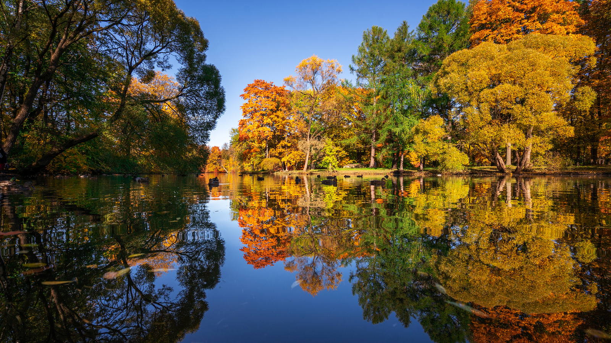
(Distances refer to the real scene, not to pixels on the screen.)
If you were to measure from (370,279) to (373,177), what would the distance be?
69.4 feet

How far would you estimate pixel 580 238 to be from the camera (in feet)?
10.6

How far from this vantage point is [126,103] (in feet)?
37.2

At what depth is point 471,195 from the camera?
7.95 metres

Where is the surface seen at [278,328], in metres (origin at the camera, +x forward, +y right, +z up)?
(1.57, -0.18, -1.05)

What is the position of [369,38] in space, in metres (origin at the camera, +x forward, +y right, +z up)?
(30.47, 8.28, 17.24)

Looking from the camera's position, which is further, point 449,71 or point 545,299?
point 449,71

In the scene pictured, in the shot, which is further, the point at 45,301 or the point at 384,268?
the point at 384,268

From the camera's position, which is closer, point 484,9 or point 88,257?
point 88,257

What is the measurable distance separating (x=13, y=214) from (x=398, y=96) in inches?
1230

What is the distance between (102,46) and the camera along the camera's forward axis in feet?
40.0

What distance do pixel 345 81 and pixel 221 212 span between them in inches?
1129

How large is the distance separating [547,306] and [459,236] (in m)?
1.76

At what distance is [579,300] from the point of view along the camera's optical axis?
175 centimetres

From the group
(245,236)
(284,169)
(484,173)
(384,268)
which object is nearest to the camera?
(384,268)

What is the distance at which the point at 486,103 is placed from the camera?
1917cm

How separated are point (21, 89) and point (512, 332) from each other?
60.3ft

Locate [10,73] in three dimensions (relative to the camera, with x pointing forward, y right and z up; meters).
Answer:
(10.06, -12.62, 4.21)

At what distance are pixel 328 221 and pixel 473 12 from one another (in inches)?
1403

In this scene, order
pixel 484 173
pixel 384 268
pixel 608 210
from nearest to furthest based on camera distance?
1. pixel 384 268
2. pixel 608 210
3. pixel 484 173

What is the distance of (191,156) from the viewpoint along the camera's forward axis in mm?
14117

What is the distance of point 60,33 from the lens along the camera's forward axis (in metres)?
10.6

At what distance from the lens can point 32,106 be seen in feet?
35.7
